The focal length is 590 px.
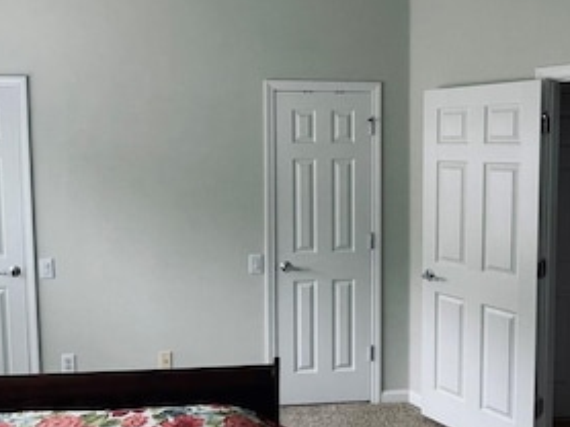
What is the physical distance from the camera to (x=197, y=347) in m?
3.93

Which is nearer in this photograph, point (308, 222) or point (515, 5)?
point (515, 5)

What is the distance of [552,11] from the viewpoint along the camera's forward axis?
2.71 meters

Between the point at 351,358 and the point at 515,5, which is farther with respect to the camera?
the point at 351,358

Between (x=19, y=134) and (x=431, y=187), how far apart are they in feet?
8.26

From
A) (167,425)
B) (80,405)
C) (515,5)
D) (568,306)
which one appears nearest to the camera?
(167,425)

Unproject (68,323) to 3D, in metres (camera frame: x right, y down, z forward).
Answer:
(-1.31, 0.67, 3.94)

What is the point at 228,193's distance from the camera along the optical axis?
382 centimetres

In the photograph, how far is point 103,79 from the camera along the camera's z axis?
3782 millimetres

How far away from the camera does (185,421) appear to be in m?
2.07

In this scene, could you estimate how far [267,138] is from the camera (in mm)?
3751

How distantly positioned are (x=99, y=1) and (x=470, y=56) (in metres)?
2.27

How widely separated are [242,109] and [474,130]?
1.46m

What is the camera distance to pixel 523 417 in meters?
2.99

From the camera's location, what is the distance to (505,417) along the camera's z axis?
10.1ft

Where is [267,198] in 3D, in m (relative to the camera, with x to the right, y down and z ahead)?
(-0.08, -0.11, 3.78)

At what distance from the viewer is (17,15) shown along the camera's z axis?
375cm

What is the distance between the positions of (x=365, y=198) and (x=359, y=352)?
1010 mm

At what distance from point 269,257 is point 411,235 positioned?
36.3 inches

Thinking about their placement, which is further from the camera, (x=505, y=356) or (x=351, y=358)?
(x=351, y=358)

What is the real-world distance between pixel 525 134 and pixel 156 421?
6.91ft

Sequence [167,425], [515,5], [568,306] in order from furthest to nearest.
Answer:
[568,306], [515,5], [167,425]

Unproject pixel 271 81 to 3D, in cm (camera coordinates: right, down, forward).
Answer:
(-6, -84, 372)
